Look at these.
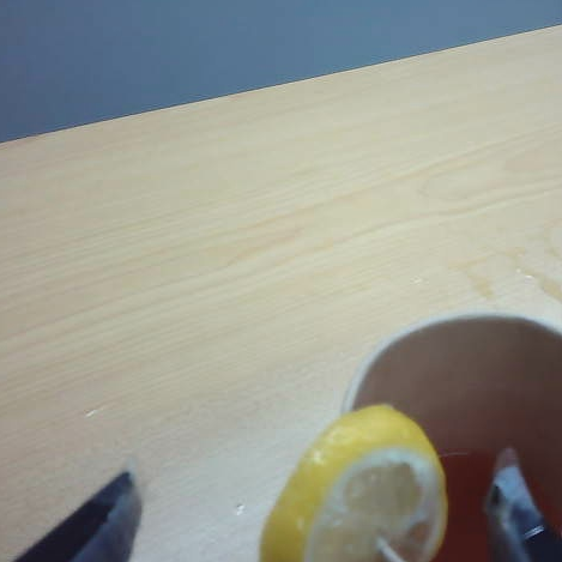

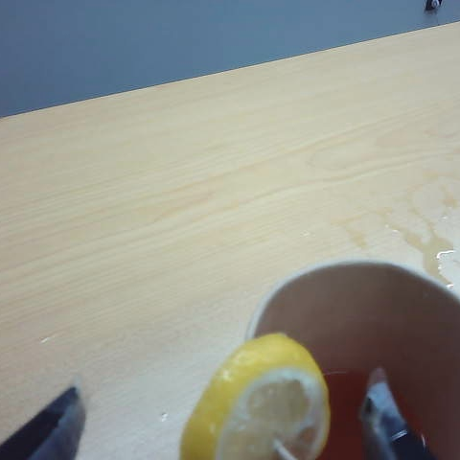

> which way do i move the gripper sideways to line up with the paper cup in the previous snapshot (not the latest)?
Right
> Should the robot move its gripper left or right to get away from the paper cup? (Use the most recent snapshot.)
Left
